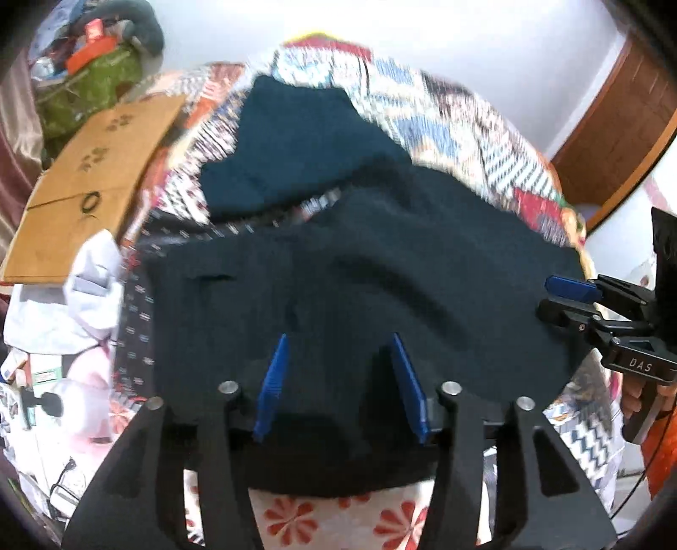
Operator: Does point column 404, row 265 lie farther from the camera than point column 320, row 240?
Robot: No.
Operator: Does point column 389, row 393 lie farther from the camera than point column 554, row 178?
Robot: No.
Operator: Does point column 422, row 89 lie farther from the camera than point column 386, row 179?
Robot: Yes.
Operator: How far from the camera would you say point column 358, row 402 is in centimetres? A rough figure will do.
Robot: 13 cm.
